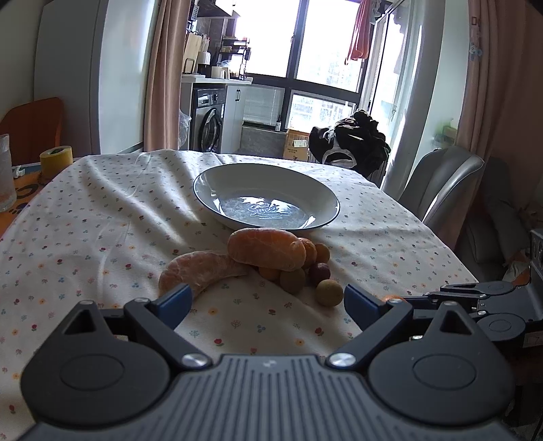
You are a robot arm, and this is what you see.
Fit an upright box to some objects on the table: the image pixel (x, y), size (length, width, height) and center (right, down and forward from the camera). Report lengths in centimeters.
- green round fruit: [329, 293], [2.7, 1.7, 2.1], [5.6, 7.2, 23.3] cm
- green round fruit: [292, 282], [2.4, 1.3, 2.1], [2.0, 6.1, 24.0] cm

